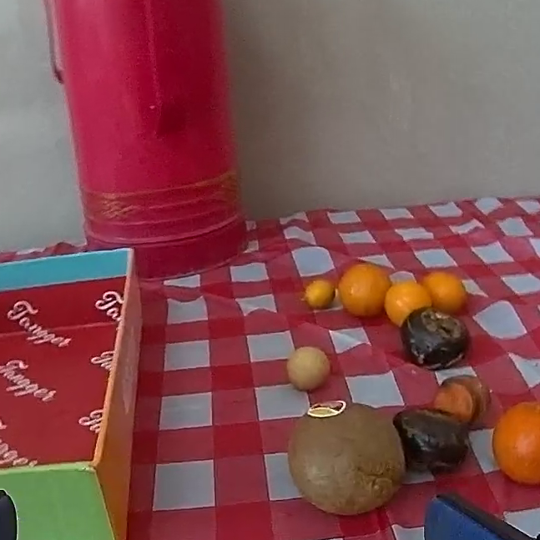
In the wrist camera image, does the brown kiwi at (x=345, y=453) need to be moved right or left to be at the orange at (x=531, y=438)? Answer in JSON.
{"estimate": "right"}

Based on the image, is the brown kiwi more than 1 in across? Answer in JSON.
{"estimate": true}

